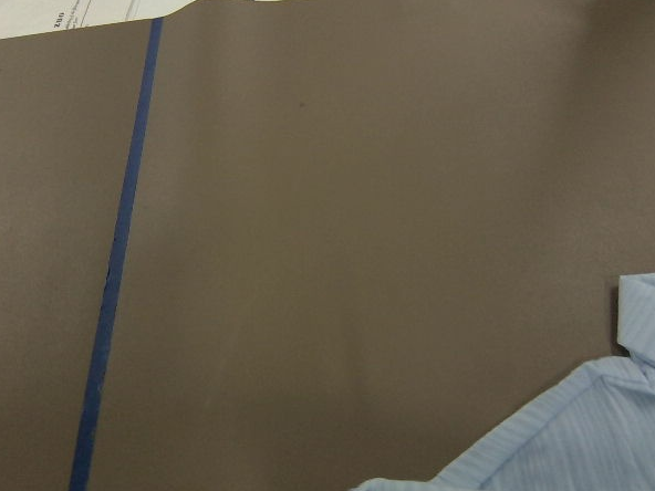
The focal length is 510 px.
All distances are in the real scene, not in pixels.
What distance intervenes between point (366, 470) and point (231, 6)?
0.365 meters

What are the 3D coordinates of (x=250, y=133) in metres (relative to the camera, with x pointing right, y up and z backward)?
(-0.054, 0.078, -0.359)

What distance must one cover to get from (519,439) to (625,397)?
55 mm

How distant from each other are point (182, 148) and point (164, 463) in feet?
0.673

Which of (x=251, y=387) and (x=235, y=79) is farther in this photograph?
(x=235, y=79)

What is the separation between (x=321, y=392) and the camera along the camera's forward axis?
0.269 meters

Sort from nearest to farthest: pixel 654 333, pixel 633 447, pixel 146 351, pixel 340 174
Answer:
pixel 633 447, pixel 654 333, pixel 146 351, pixel 340 174

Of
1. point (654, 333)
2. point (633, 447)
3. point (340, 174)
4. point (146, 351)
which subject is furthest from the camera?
point (340, 174)

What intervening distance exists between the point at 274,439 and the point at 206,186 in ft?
0.554

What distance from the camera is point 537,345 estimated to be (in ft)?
0.876

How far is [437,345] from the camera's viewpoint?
273mm

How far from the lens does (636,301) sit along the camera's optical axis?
0.267 meters

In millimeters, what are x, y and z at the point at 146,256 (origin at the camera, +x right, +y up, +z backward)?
(-113, -7, -322)

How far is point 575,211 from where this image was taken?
301 mm

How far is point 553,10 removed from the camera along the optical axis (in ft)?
1.245

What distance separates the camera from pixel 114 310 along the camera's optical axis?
30.6 centimetres

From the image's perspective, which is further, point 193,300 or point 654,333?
point 193,300

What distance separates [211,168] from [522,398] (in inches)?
9.30

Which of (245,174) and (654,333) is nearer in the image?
(654,333)

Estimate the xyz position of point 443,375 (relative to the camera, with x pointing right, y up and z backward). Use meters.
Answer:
(0.060, -0.067, -0.265)

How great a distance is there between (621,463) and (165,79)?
380 millimetres

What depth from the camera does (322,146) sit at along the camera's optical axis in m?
0.346

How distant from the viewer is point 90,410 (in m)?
0.278
